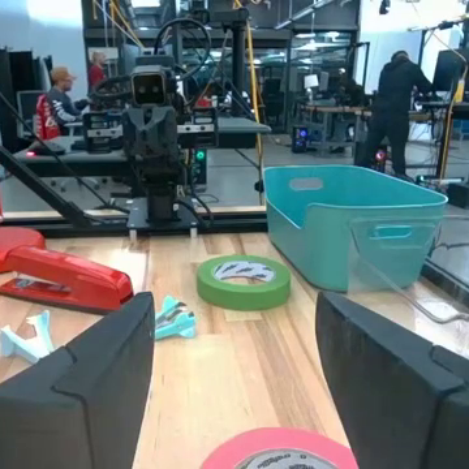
> left or right of the gripper, the green tape roll located at <265, 295>?
right
> With respect to the gripper, is the red-pink tape roll located at <269, 448> located on the left or on the right?
right
> How far in front of the tool tip does the green tape roll located at <265, 295> sit along the gripper's pointing direction, ignoring sideways offset?
34.5 centimetres
> What's the approach-axis offset to the red-pink tape roll located at <269, 448> from the fingertips?
11.5 centimetres
